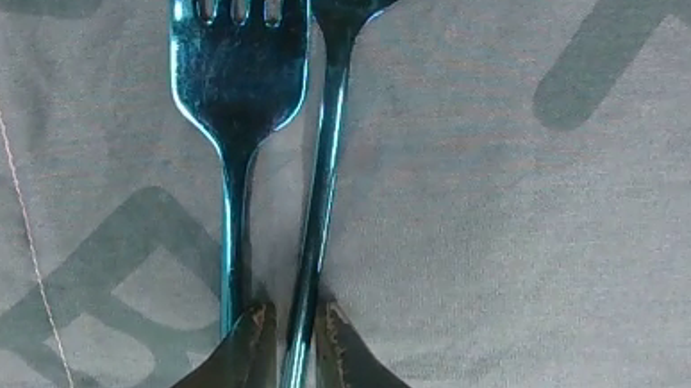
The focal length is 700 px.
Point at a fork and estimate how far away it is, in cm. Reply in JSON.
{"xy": [238, 59], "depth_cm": 11.6}
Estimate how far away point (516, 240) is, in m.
0.135
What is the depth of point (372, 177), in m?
0.129
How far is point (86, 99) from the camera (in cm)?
12.3
